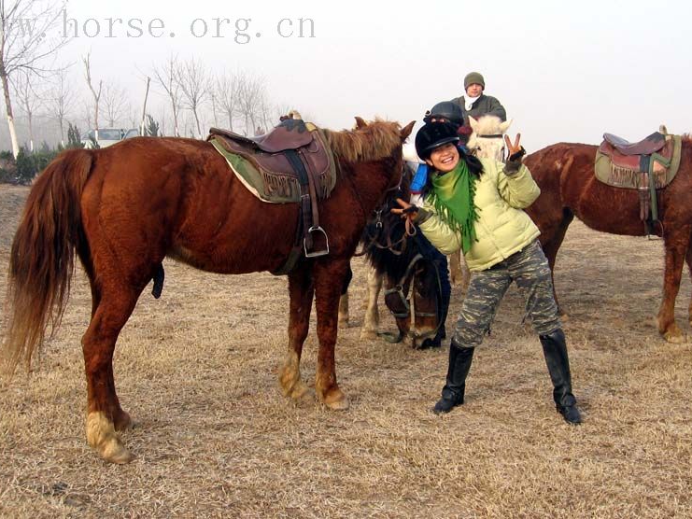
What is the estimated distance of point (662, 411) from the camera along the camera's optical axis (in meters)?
3.58

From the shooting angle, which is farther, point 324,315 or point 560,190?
point 560,190

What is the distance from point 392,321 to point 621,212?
2.58 m

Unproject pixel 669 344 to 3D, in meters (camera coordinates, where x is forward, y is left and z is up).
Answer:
(5.12, -2.95, -0.78)

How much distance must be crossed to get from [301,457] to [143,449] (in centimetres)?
88

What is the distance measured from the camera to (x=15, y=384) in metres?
3.95

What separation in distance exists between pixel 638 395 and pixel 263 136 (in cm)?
308

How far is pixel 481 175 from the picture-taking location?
3417mm

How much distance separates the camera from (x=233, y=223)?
3177mm

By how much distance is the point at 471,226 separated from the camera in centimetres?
339

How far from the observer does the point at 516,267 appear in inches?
134

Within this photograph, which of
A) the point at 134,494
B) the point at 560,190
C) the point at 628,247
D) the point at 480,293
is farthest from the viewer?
the point at 628,247

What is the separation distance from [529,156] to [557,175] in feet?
1.85

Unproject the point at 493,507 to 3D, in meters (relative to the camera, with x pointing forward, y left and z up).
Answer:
(2.49, -0.66, -1.10)

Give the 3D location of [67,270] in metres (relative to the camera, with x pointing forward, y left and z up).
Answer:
(2.99, 1.48, -0.06)

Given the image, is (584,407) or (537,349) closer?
(584,407)

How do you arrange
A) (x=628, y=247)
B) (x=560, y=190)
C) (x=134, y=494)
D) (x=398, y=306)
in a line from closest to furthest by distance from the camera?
(x=134, y=494), (x=398, y=306), (x=560, y=190), (x=628, y=247)

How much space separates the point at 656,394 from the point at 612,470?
1294 millimetres

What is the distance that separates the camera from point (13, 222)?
37.4 ft

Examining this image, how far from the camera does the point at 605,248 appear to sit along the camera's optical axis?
442 inches

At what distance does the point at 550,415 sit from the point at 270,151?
241cm

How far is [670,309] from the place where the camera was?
17.0 ft

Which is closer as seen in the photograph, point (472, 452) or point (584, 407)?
point (472, 452)
